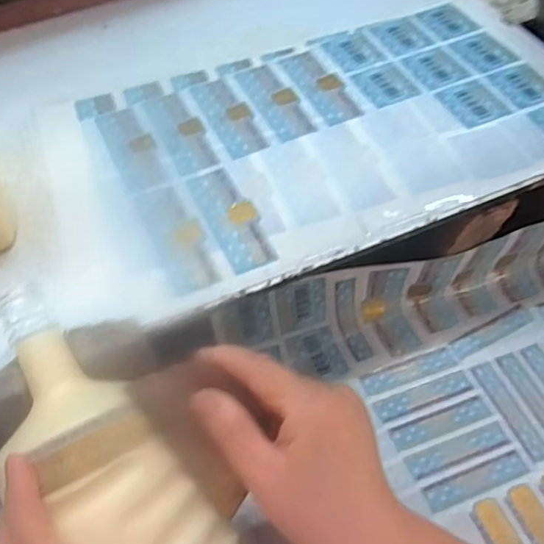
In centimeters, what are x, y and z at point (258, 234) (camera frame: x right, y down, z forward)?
(-1.2, -2.6, 39.7)

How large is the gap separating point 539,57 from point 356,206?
0.23m

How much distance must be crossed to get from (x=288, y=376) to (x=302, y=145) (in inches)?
8.52

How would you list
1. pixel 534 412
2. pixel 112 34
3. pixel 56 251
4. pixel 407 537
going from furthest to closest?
1. pixel 112 34
2. pixel 534 412
3. pixel 56 251
4. pixel 407 537

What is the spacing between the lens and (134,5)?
0.55m

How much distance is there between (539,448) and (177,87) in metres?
0.42

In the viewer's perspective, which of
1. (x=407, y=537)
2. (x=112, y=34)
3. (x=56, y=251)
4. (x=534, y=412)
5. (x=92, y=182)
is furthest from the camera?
(x=112, y=34)

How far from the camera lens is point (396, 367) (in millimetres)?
488

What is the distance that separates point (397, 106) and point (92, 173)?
25.4cm

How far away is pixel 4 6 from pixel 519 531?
63.7cm

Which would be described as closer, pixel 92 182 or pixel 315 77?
pixel 92 182

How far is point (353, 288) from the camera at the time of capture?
1.596 feet

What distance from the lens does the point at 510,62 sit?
20.19 inches

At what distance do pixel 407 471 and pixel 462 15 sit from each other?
41.2 centimetres

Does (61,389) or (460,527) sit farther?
(460,527)

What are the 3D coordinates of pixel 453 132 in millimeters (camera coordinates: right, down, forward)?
(136, -107, 461)

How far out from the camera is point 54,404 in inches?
11.40

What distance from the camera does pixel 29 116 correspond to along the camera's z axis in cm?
46.8

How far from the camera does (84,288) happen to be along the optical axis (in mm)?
366

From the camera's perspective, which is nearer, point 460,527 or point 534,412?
point 460,527

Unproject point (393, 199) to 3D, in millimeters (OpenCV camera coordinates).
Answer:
(84, -51, 419)

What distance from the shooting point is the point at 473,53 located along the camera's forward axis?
1.701 ft

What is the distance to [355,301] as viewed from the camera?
1.626ft
